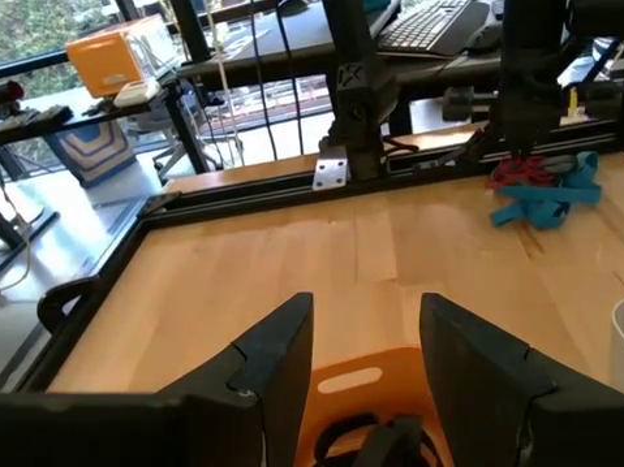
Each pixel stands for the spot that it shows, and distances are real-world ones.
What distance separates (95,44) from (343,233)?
1832 mm

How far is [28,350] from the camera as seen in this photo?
1.912m

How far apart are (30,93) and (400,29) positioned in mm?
3293

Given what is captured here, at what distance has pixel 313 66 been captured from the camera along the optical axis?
86.4 cm

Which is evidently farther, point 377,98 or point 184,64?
point 184,64

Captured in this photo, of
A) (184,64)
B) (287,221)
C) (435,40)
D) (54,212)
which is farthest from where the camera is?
(54,212)

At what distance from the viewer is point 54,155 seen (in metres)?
3.440

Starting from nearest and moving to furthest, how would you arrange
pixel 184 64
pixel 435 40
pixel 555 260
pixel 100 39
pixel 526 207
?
pixel 555 260, pixel 526 207, pixel 435 40, pixel 184 64, pixel 100 39

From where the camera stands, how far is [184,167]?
3065 mm

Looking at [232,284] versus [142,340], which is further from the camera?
[232,284]

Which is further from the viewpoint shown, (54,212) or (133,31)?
(54,212)

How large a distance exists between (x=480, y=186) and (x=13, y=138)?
2.078m

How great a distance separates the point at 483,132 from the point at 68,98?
2239 millimetres

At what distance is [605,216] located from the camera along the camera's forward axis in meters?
0.455

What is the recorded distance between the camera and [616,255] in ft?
1.332

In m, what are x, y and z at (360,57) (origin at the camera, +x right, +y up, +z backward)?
(0.062, 0.223, -0.533)

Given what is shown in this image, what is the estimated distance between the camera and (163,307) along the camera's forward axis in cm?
51.9

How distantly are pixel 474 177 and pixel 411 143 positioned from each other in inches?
5.68

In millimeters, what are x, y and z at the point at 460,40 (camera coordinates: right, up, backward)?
(305, 395, -848)

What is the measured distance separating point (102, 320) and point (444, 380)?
52.9cm

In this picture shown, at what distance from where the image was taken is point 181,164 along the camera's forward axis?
10.226ft

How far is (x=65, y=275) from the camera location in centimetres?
234.9

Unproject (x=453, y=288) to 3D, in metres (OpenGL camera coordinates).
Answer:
(0.147, -0.056, -0.428)
